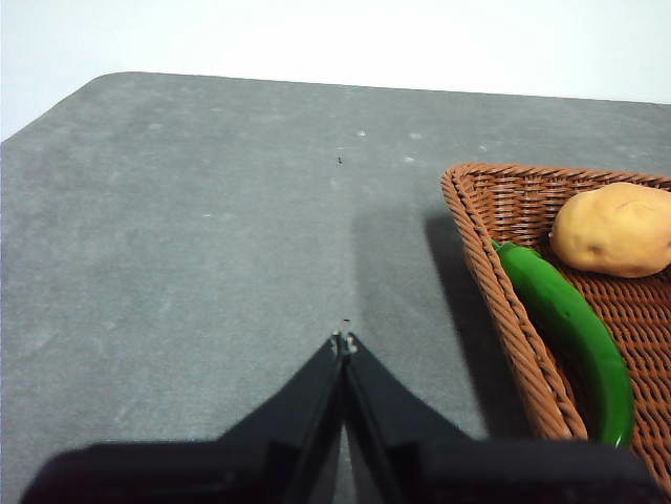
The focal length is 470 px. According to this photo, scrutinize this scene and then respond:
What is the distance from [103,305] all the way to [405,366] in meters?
0.189

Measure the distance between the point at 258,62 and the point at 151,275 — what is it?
0.493 meters

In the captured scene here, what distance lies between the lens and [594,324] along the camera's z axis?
25.3cm

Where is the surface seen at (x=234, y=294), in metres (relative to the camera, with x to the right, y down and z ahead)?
(-0.072, 0.028, 0.313)

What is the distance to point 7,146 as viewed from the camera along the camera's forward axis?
47.1 centimetres

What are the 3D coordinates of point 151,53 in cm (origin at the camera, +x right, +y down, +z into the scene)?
(-28.0, -29.1, 69.8)

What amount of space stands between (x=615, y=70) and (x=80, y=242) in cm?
79.3

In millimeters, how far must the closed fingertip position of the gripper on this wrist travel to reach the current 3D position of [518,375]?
112

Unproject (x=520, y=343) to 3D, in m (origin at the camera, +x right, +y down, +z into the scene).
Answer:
(0.077, 0.040, 0.209)

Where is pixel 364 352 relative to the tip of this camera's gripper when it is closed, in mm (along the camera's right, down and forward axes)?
(4, -5, -8)

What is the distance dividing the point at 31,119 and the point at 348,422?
32.34 inches

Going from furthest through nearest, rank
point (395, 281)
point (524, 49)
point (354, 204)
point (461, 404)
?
point (524, 49) → point (354, 204) → point (395, 281) → point (461, 404)

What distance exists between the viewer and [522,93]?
2.510ft

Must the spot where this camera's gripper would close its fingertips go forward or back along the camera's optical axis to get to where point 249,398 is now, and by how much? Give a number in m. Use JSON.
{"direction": "forward", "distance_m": 0.124}

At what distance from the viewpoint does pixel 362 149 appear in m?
0.532

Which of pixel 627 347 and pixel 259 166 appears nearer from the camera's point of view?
pixel 627 347

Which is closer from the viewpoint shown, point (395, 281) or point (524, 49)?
point (395, 281)

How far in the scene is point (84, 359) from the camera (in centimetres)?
26.0

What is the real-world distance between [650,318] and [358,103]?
47.4cm

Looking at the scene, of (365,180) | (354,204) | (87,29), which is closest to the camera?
(354,204)

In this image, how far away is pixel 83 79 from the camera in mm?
712

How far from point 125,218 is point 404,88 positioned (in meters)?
0.509

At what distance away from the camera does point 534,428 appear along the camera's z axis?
19.3 centimetres

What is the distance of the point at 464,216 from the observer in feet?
0.973

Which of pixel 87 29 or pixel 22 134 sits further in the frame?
pixel 87 29

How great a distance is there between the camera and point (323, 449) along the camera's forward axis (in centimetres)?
9.5

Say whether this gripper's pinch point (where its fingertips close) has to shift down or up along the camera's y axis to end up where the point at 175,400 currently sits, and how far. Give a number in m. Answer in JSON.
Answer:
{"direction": "down", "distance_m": 0.046}
